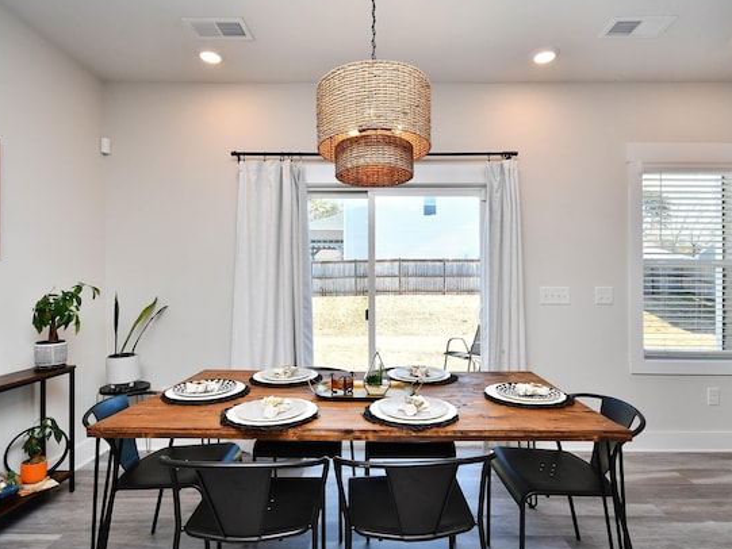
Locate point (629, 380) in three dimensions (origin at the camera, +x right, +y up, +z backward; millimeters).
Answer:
(2014, -810, -2952)

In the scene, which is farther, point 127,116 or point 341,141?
point 127,116

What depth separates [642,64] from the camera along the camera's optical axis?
8.92ft

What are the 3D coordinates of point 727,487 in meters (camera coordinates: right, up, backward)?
(2.25, -1.33, -2.40)

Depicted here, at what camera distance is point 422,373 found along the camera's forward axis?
2.02 m

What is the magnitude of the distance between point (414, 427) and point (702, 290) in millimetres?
2915

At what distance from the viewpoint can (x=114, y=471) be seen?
1667 millimetres

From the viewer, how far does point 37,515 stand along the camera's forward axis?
2.18 metres

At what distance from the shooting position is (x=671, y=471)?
2609mm

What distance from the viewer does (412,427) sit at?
138 cm

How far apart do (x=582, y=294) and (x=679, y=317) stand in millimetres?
770

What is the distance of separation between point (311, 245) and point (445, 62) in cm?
164

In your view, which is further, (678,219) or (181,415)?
(678,219)

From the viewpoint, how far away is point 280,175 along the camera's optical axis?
117 inches

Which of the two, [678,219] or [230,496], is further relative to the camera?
[678,219]

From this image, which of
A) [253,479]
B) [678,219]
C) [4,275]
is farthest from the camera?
[678,219]

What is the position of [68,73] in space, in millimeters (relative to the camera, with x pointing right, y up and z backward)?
(-2025, 1370, -2727)

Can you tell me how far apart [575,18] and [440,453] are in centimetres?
255

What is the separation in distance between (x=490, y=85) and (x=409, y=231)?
4.21 ft

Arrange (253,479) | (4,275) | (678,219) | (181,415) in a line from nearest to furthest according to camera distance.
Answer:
(253,479) → (181,415) → (4,275) → (678,219)

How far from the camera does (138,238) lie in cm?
307

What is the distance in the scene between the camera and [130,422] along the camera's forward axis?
148 centimetres

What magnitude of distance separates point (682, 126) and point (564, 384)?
85.7 inches
